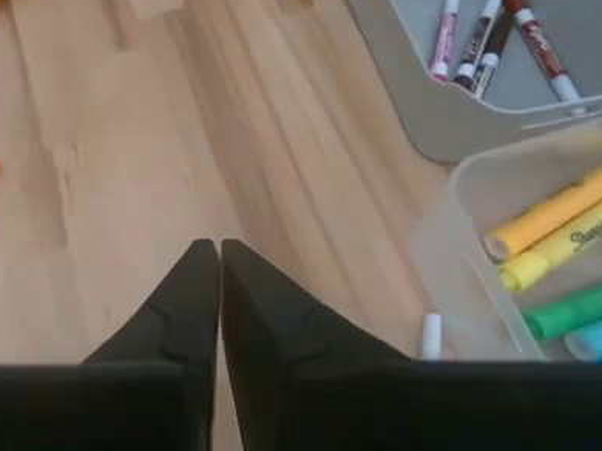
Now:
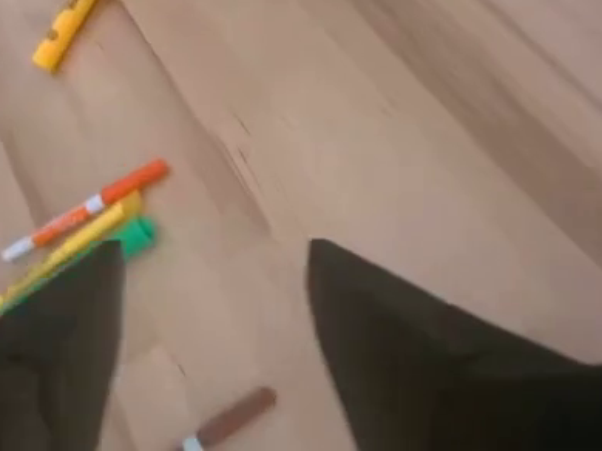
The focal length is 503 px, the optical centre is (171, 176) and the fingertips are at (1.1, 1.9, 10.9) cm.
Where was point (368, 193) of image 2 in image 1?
[151, 238]
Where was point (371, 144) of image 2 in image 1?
[167, 202]
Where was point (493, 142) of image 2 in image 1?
[250, 228]
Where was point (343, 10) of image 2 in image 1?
[185, 95]
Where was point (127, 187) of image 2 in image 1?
out of view
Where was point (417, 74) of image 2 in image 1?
[218, 162]
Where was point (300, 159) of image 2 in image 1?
[110, 196]
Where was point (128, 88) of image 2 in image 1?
out of view
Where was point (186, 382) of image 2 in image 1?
out of view
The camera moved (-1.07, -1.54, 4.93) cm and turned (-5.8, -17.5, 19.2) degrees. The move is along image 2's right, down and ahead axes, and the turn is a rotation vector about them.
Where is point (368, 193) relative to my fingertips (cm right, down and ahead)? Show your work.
Same point in image 1: (151, 238)
Lens distortion: small
Corrected for the turn = (151, 238) rotated by (5.8, 17.5, -19.2) degrees = (319, 166)
Disparity in x = 319 − 368 = -49 px
Pixels from centre = 319 − 171 = 148 px
Depth = (focal length × move right − pixels from centre × move ahead) / disparity = (503 × (-1.07) − 148 × 4.93) / (-49) = (-538.21 − 729.64) / (-49) = -1267.85 / (-49) = 25.9 cm
Right of the camera = (x − centre x) × depth / focal length = (368 − 171) × 25.9 / 503 = 10.1 cm
Down from the camera = (y − centre y) × depth / focal length = (193 − 176) × 25.9 / 503 = 0.9 cm
From the fingertips = (right, down, depth) − fingertips = (10.1, 0.9, 25.9) − (1.1, 1.9, 10.9) = (9.0, -1.0, 15.0) cm
Between the fingers? no
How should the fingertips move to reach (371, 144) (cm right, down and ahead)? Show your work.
Same point in image 1: (167, 202)
Lens distortion: small
Corrected for the turn = (167, 202) rotated by (5.8, 17.5, -19.2) degrees = (323, 125)
Disparity in x = 323 − 371 = -48 px
Pixels from centre = 323 − 171 = 152 px
Depth = (focal length × move right − pixels from centre × move ahead) / disparity = (503 × (-1.07) − 152 × 4.93) / (-48) = (-538.21 − 749.36) / (-48) = -1287.57 / (-48) = 26.8 cm
Right of the camera = (x − centre x) × depth / focal length = (371 − 171) × 26.8 / 503 = 10.7 cm
Down from the camera = (y − centre y) × depth / focal length = (144 − 176) × 26.8 / 503 = -1.7 cm
From the fingertips = (right, down, depth) − fingertips = (10.7, -1.7, 26.8) − (1.1, 1.9, 10.9) = (9.6, -3.6, 15.9) cm
Between the fingers? no
